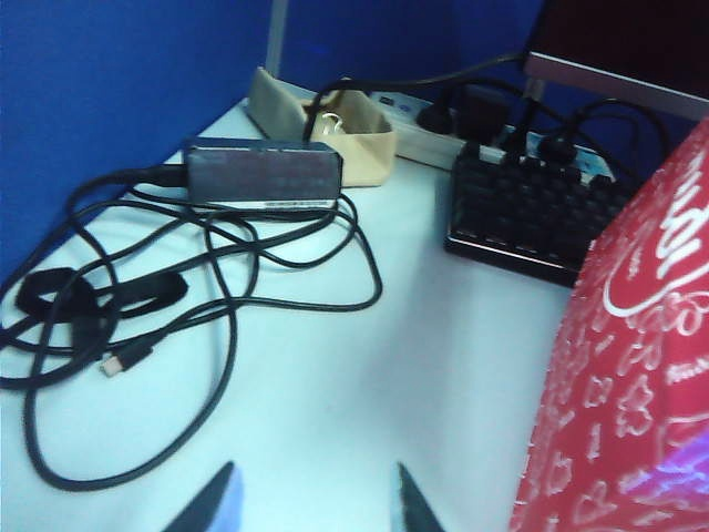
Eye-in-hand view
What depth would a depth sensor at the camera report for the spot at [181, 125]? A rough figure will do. 42 cm
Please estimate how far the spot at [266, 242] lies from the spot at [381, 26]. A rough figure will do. 34 cm
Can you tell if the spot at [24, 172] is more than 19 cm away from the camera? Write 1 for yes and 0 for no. 1
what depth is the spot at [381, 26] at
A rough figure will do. 55 cm
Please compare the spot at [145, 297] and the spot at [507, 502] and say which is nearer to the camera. the spot at [507, 502]
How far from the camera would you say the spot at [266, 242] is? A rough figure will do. 34 cm
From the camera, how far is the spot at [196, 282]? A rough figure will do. 31 cm
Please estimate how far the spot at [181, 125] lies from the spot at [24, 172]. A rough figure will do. 17 cm
